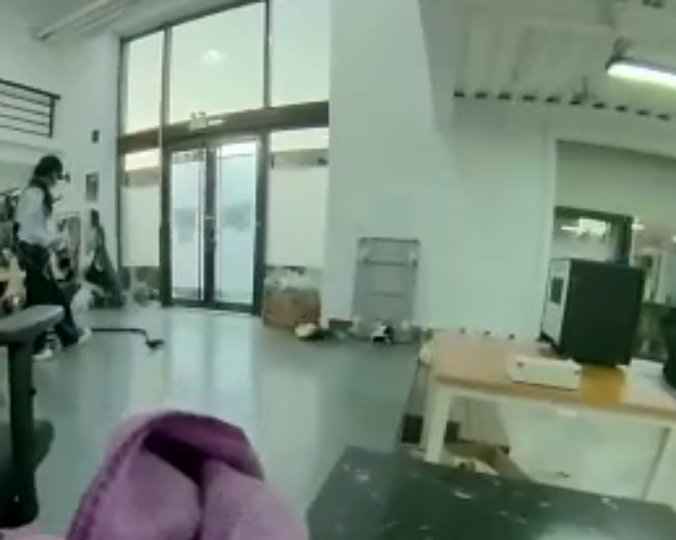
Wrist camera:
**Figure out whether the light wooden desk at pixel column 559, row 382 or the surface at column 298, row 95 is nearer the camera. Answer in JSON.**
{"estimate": "light wooden desk at pixel column 559, row 382"}

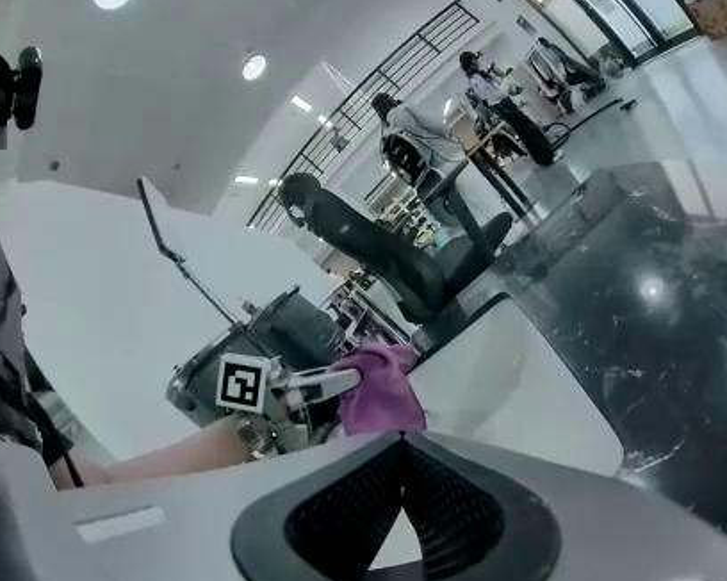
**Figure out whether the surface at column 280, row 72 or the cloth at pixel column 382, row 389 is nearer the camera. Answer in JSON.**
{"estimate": "cloth at pixel column 382, row 389"}

